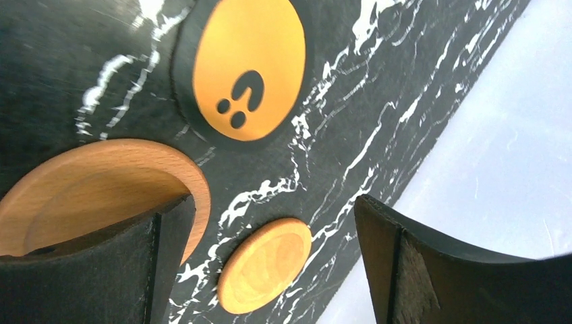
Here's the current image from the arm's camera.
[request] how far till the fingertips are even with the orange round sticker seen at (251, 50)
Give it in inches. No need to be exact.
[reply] Something like 2 inches.
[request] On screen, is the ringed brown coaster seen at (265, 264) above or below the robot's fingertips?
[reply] In the 2D image, the ringed brown coaster seen at (265, 264) is below the robot's fingertips.
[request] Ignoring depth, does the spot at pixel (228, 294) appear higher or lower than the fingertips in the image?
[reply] The spot at pixel (228, 294) is lower in the image.
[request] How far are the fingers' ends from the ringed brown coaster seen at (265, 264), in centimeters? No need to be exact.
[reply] Something like 10 centimeters.
